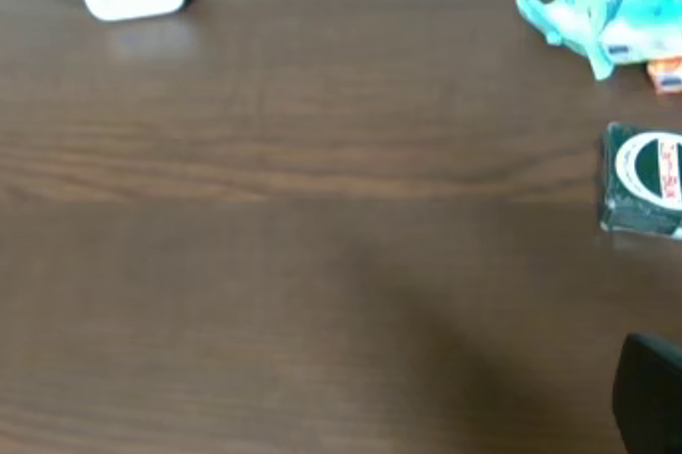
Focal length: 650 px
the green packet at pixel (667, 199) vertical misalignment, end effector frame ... down by 9 centimeters
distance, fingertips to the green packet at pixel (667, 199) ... 34 centimeters
